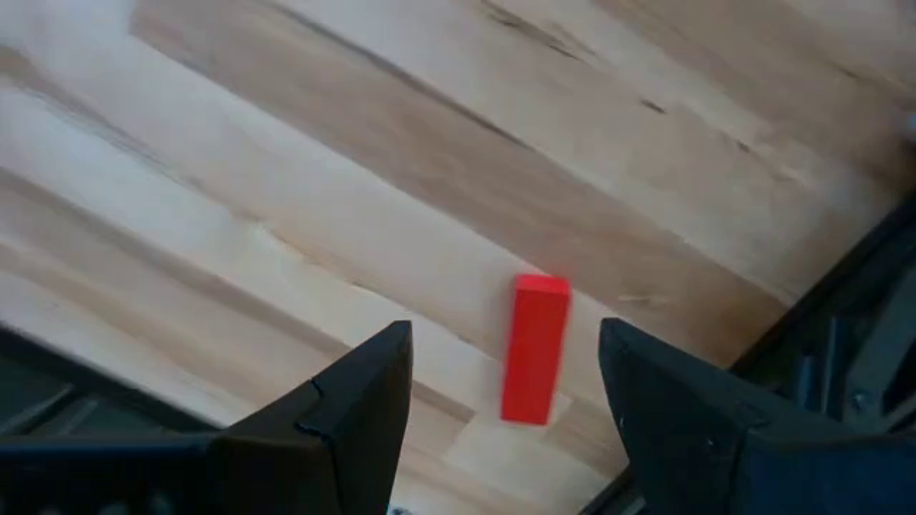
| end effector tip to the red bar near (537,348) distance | 0.112 metres |
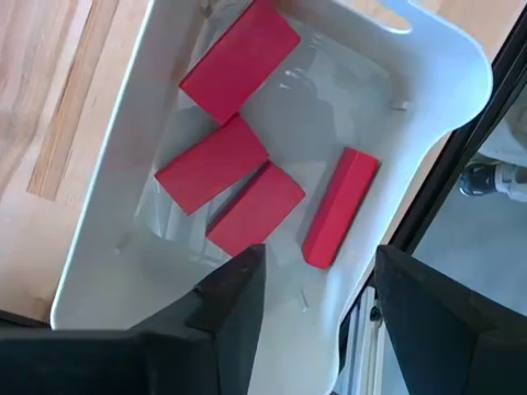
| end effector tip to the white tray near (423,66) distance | 0.126 metres |
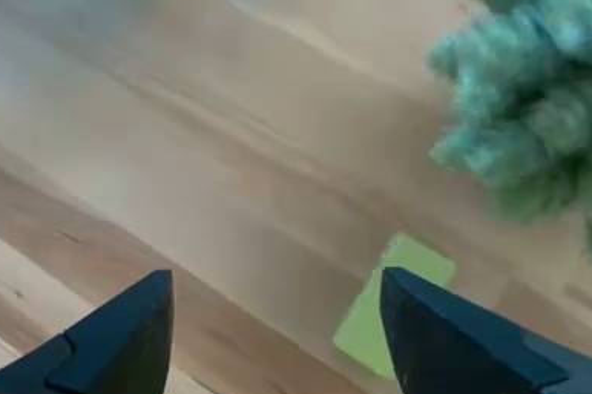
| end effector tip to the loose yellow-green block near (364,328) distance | 0.133 metres |
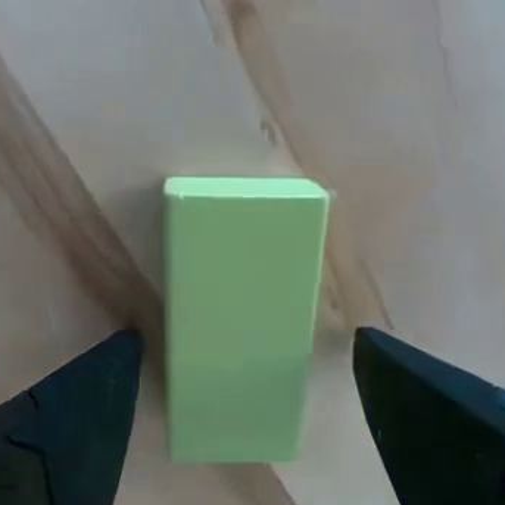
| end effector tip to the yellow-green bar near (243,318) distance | 0.019 metres |
